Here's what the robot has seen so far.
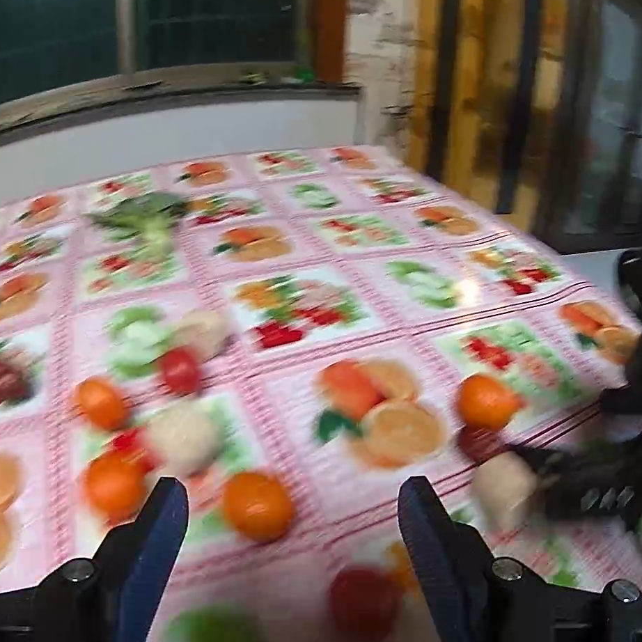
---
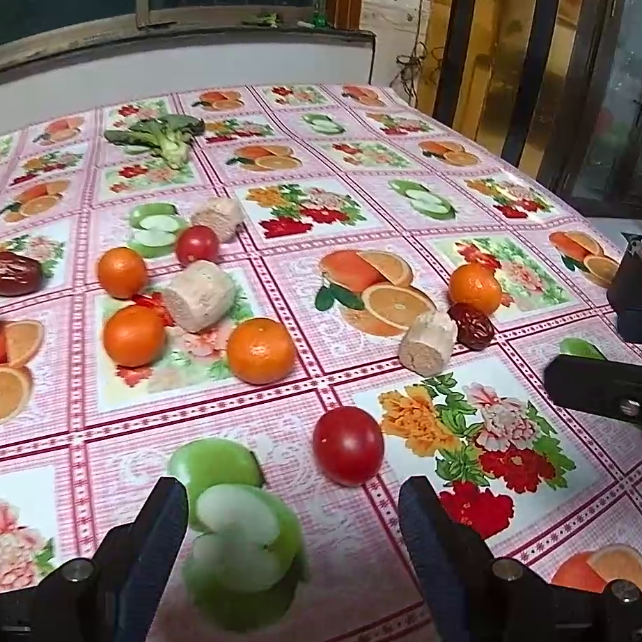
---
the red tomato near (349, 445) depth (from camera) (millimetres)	165
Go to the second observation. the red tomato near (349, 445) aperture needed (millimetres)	29
